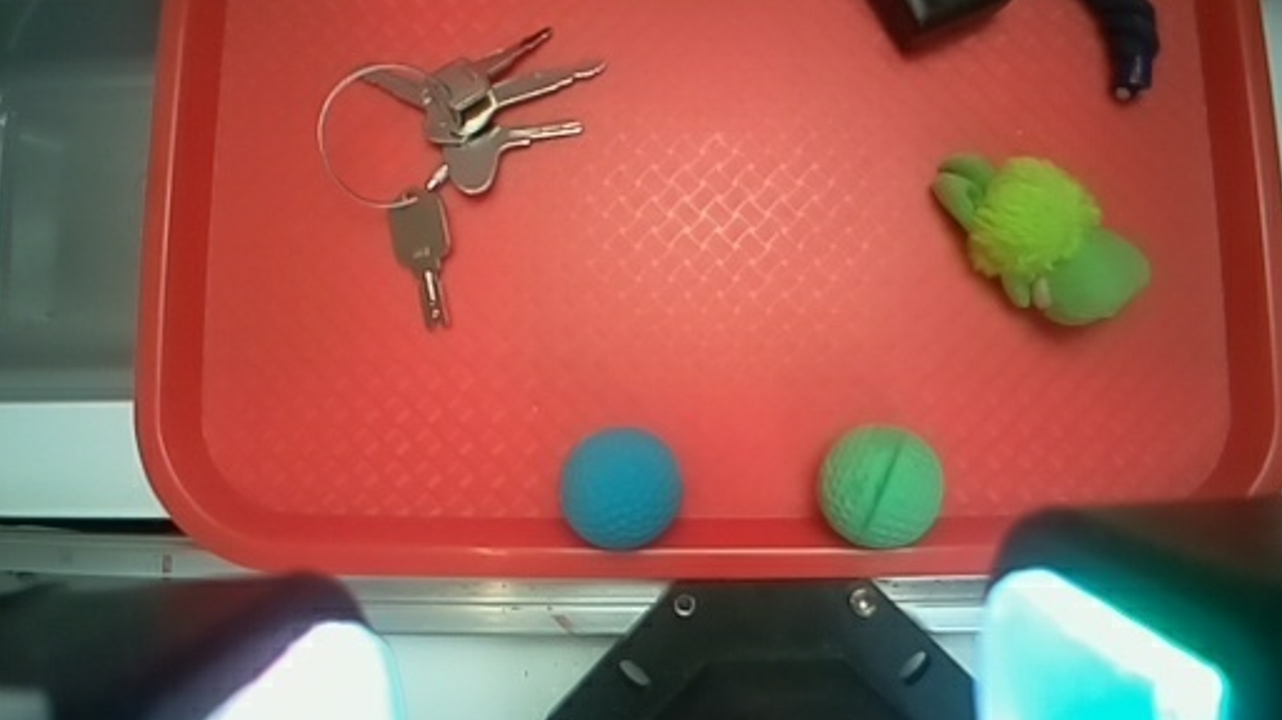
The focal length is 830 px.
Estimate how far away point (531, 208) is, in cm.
30.0
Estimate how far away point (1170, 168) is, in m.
0.305
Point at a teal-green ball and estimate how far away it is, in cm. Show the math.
Location: (883, 488)
Endpoints: (818, 487), (943, 487)
Span in pixels = 943 - 818 = 125 px
Physical span ~ 3.9 cm
Depth = focal length * physical span / span in pixels = 830 * 3.9 / 125 = 25.9 cm
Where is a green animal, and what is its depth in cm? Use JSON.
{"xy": [1043, 236], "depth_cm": 27.0}
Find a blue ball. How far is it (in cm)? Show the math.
Location: (621, 488)
Endpoints: (621, 428), (621, 548)
Span in pixels = 548 - 428 = 120 px
Physical span ~ 3.8 cm
Depth = focal length * physical span / span in pixels = 830 * 3.8 / 120 = 26.3 cm
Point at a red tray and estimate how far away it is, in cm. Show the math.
Location: (211, 453)
Endpoints: (151, 170), (1275, 170)
Span in pixels = 1275 - 151 = 1124 px
Physical span ~ 41.1 cm
Depth = focal length * physical span / span in pixels = 830 * 41.1 / 1124 = 30.3 cm
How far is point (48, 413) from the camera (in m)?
0.294
